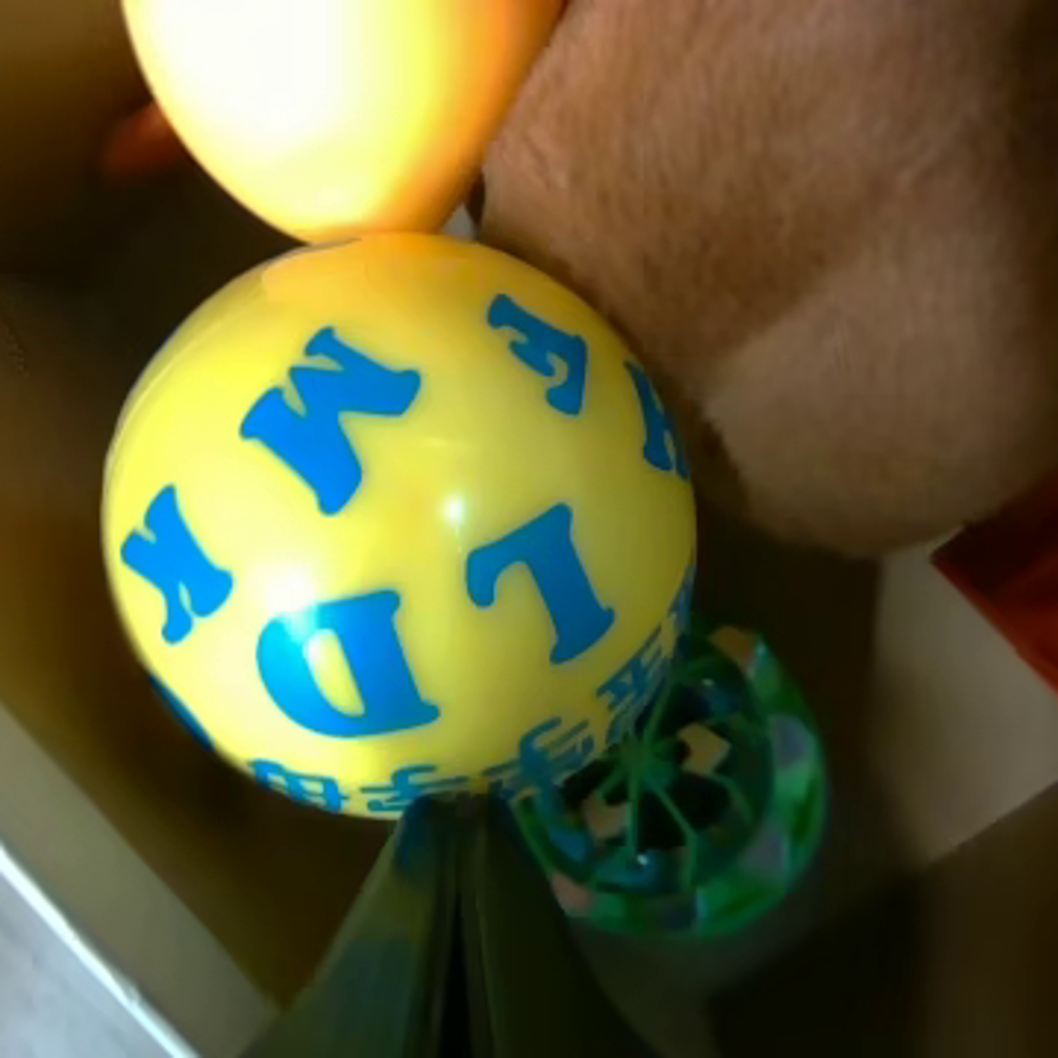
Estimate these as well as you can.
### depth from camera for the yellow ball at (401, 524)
3.2in

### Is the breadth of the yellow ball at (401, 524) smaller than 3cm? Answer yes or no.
No

